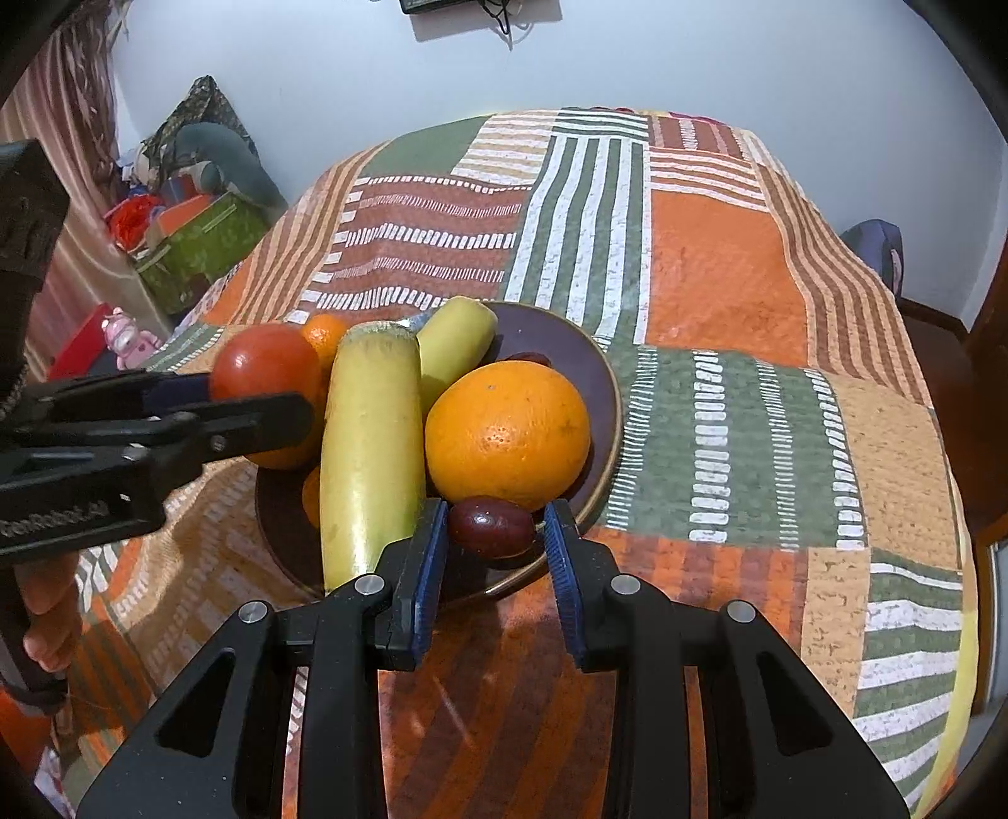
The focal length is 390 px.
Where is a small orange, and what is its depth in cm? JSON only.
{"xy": [509, 430], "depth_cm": 12.8}
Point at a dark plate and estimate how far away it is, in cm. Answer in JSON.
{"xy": [526, 328], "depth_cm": 21.6}
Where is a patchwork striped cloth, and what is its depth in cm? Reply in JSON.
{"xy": [785, 476], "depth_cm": 13.4}
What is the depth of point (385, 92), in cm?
84.5
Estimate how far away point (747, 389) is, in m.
0.17
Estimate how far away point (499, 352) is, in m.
0.21
